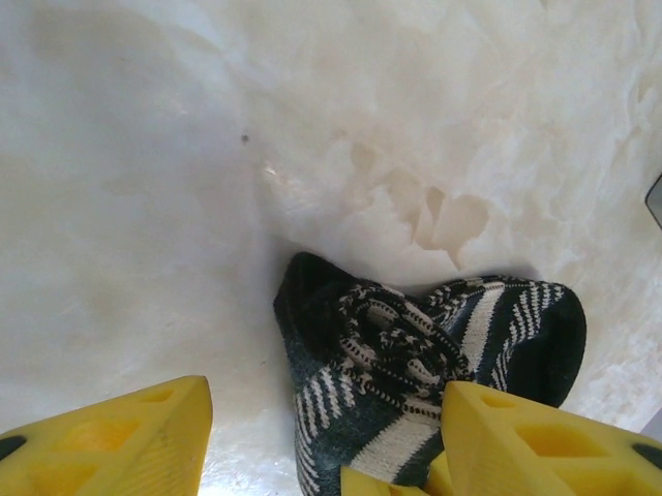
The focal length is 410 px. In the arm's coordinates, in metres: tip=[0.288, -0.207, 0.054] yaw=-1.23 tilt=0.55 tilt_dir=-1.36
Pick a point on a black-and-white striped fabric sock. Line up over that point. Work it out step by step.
Black-and-white striped fabric sock: pixel (375, 353)
Spot straight below the gripper: (289, 348)
Error right in the image ≈ 0.018 m
Error up in the image ≈ 0.001 m
Image right, in the arm's axes = (cos(yaw), sin(yaw)) = (cos(-1.23), sin(-1.23)) = (0.334, -0.942)
Image up, in the arm's axes = (-sin(yaw), cos(yaw)) = (0.942, 0.334)
Move = error right * image right + error up * image up = 0.018 * (0.334, -0.942) + 0.001 * (0.942, 0.334) = (0.007, -0.017) m
Goal = tip + move = (0.288, -0.207) + (0.007, -0.017) = (0.295, -0.224) m
Length of the move = sqrt(0.007^2 + (-0.017)^2) = 0.018 m
Lined up before the move (within 0.02 m)? 0.018 < 0.02, so yes
